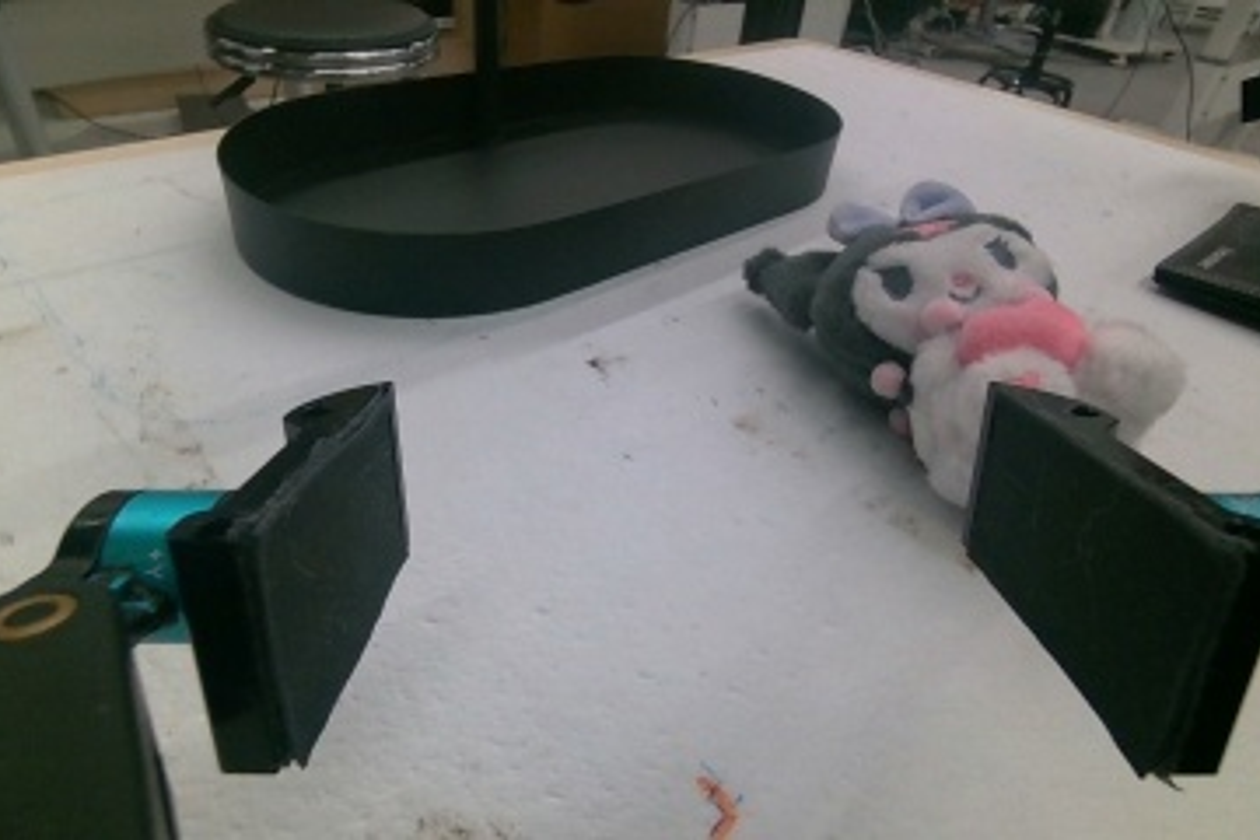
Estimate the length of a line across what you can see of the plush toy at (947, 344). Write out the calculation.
Real size: about 6.0 cm
Edges: (883, 405), (1044, 255)
Size in the image = sqrt((1044 - 883)^2 + (405 - 255)^2) = 220 px
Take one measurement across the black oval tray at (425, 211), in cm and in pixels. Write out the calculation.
Real size: about 24.8 cm
Edges: (233, 223), (830, 148)
Size in the image = sqrt((830 - 233)^2 + (223 - 148)^2) = 602 px
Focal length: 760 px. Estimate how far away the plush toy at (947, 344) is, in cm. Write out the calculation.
Distance = focal length * real size / size in the image = 760 * 6.0 / 220 = 20.7 cm
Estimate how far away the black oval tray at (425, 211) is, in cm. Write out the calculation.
Distance = focal length * real size / size in the image = 760 * 24.8 / 602 = 31.3 cm
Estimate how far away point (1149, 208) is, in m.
0.408
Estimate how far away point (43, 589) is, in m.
0.066
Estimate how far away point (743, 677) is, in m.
0.156
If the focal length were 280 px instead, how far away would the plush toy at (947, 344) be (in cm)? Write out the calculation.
Distance = focal length * real size / size in the image = 280 * 6.0 / 220 = 7.6 cm
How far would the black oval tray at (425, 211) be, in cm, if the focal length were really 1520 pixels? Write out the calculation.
Distance = focal length * real size / size in the image = 1520 * 24.8 / 602 = 62.6 cm
